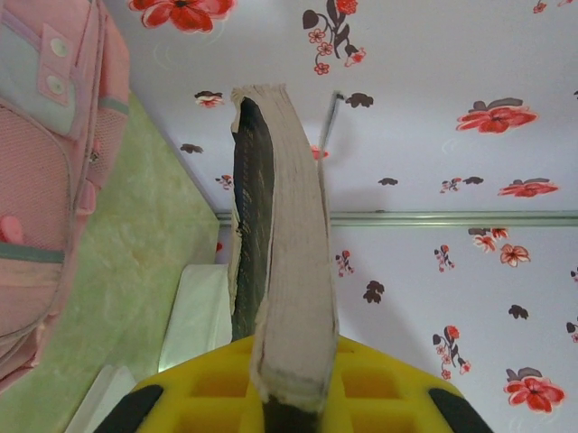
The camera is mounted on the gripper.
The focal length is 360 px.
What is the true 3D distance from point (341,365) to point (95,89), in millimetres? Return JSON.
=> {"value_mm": 364}
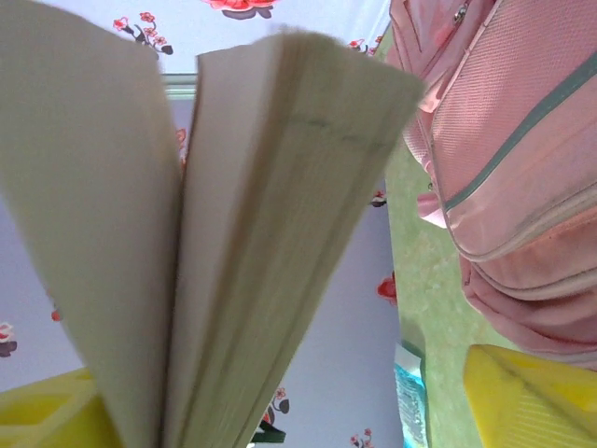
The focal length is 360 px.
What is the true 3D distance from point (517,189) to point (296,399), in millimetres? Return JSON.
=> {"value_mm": 558}
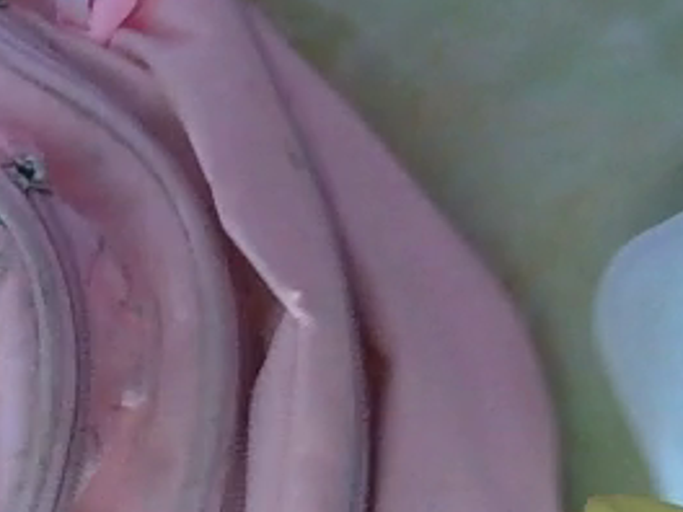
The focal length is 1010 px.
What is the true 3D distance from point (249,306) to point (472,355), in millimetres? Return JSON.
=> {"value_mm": 49}
